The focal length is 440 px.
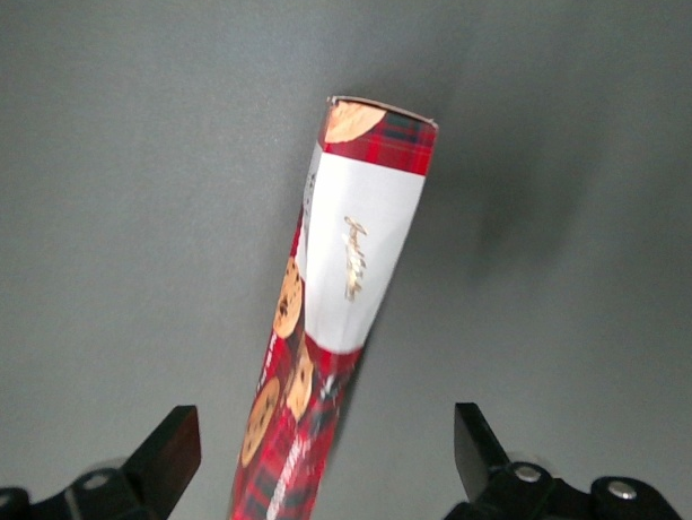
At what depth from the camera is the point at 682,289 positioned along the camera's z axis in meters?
0.26

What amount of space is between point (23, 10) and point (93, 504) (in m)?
0.24

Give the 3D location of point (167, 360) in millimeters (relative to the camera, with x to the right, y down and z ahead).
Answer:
(-113, 63, 279)

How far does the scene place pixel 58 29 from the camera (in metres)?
0.22

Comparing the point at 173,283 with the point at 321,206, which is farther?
the point at 173,283

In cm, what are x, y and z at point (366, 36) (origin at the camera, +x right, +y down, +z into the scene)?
(1.0, -11.3, 22.1)

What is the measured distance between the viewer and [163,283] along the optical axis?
26.3 centimetres

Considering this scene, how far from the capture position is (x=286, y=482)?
0.20m

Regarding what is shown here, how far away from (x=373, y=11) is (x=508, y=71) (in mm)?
76

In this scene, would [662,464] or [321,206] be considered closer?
[321,206]

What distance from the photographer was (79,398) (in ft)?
0.94

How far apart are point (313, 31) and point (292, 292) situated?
13.1 centimetres

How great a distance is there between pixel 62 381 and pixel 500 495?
289mm

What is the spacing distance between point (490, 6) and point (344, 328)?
0.571 ft

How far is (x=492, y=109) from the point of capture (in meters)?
0.23

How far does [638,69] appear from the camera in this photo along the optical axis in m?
0.23

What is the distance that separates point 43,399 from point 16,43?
0.21 m

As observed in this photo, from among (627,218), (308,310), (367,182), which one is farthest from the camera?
(627,218)

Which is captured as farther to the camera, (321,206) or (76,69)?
(76,69)

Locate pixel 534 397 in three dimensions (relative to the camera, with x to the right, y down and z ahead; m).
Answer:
(0.126, 0.092, 0.287)

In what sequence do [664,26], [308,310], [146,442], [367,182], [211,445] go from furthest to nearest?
1. [211,445]
2. [664,26]
3. [308,310]
4. [367,182]
5. [146,442]

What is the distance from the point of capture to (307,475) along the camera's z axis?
19.8 centimetres

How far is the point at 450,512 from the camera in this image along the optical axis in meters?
0.08
